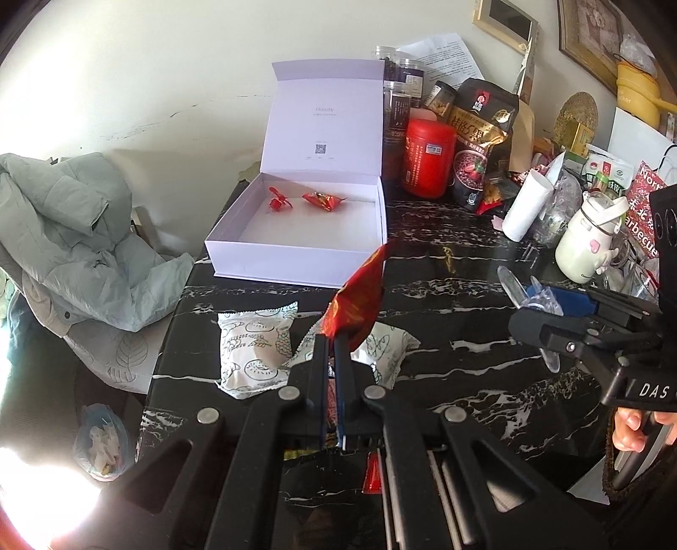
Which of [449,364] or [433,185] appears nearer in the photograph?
[449,364]

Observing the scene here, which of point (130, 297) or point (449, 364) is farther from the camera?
point (130, 297)

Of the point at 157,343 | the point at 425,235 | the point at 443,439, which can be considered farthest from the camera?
the point at 157,343

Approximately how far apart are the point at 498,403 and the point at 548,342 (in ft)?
0.54

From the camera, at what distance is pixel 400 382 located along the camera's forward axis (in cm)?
23.2

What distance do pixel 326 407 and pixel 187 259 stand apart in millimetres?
775

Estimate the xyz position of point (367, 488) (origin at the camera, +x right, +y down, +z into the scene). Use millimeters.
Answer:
(29, 175, 152)

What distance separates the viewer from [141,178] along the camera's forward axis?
639mm

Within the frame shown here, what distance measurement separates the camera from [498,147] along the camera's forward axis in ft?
1.49

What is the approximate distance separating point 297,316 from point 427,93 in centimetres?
59.0

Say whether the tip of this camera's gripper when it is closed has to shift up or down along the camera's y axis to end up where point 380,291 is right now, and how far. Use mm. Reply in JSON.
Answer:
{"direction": "up", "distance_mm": 24}

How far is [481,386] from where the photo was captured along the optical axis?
220mm

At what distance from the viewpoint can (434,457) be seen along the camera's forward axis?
2.28 inches

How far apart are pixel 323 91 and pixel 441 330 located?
1.586ft

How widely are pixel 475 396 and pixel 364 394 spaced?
21.1cm

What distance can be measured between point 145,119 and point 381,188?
2.303 ft

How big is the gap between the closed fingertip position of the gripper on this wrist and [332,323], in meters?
0.01

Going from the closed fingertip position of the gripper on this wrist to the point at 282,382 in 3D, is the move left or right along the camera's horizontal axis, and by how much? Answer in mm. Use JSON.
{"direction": "left", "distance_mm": 40}

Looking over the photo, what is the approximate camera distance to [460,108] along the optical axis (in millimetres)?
451

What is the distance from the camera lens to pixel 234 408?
0.21 metres

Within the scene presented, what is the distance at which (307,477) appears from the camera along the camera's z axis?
16.6cm

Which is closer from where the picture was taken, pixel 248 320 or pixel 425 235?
pixel 248 320

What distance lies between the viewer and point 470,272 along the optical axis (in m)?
0.34

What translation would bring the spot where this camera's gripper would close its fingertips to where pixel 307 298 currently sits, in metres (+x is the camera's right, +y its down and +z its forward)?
(-0.028, -0.002, 0.181)

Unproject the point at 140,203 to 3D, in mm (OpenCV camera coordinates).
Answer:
(-655, -232, 698)

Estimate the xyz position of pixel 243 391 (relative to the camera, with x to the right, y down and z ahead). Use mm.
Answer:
(-73, 101, 193)

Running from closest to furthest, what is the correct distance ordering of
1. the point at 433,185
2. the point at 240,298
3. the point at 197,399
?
the point at 197,399
the point at 240,298
the point at 433,185
